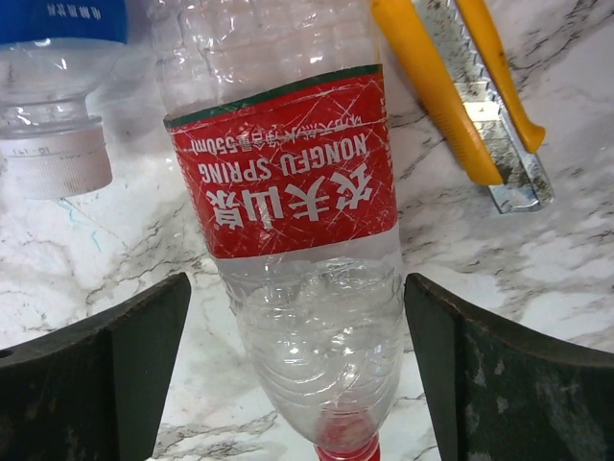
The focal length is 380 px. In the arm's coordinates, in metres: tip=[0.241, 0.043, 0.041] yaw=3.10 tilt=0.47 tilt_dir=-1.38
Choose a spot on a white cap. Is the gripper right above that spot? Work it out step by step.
White cap: at (60, 165)
Going straight down, the gripper lands at: (295, 282)
Gap right in the image ≈ -0.071 m
Gap up in the image ≈ 0.051 m
Image right, in the arm's axes = (cos(yaw), sin(yaw)) = (cos(3.10), sin(3.10)) = (-0.999, 0.042)
Image up, in the arm's axes = (-sin(yaw), cos(yaw)) = (-0.042, -0.999)
Move = gap right × image right + gap up × image up = -0.071 × (-0.999, 0.042) + 0.051 × (-0.042, -0.999) = (0.069, -0.054) m
Target = tip + move = (0.241, 0.043) + (0.069, -0.054) = (0.310, -0.011) m
Length of the move = √(0.069² + (-0.054)²) = 0.088 m
Lined up (within 0.02 m)? 0.088 ≥ 0.02, so no
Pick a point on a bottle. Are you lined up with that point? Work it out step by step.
Bottle: at (282, 186)
Going straight down, the gripper lands at: (295, 282)
Gap right in the image ≈ 0.002 m
Gap up in the image ≈ 0.047 m
Image right, in the arm's axes = (cos(yaw), sin(yaw)) = (cos(3.10), sin(3.10)) = (-0.999, 0.042)
Image up, in the arm's axes = (-sin(yaw), cos(yaw)) = (-0.042, -0.999)
Move = gap right × image right + gap up × image up = 0.002 × (-0.999, 0.042) + 0.047 × (-0.042, -0.999) = (-0.004, -0.047) m
Target = tip + move = (0.241, 0.043) + (-0.004, -0.047) = (0.237, -0.004) m
Length of the move = √((-0.004)² + (-0.047)²) = 0.047 m
Lined up (within 0.02 m)? 0.047 ≥ 0.02, so no
